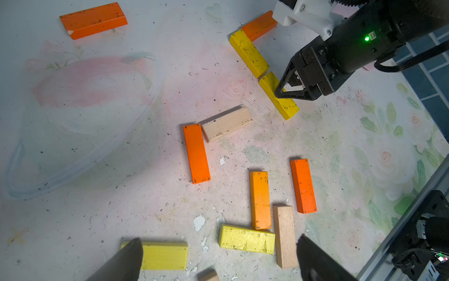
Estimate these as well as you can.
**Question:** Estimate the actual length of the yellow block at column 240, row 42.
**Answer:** 90mm.

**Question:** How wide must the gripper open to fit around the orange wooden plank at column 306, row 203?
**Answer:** 33mm.

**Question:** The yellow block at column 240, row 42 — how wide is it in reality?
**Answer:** 33mm.

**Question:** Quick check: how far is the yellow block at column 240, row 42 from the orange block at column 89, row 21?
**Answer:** 248mm.

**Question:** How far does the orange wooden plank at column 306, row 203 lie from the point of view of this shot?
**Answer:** 276mm.

